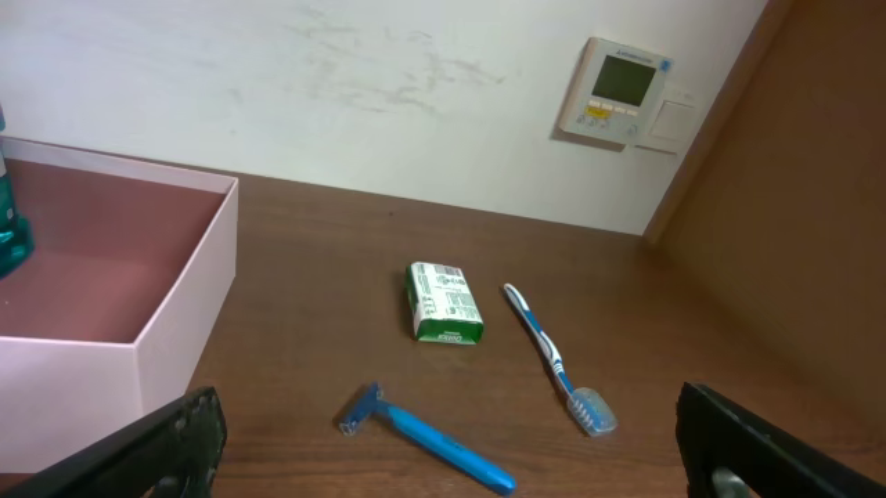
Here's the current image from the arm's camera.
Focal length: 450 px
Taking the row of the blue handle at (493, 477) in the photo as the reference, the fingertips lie above it.
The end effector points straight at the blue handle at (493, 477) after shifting 0.033 m right and 0.172 m down.
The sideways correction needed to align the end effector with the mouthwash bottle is 0.318 m left.
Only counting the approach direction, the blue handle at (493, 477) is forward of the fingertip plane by 0.120 m.
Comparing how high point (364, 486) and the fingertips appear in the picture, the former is lower.
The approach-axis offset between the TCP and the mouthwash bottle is 0.235 m.
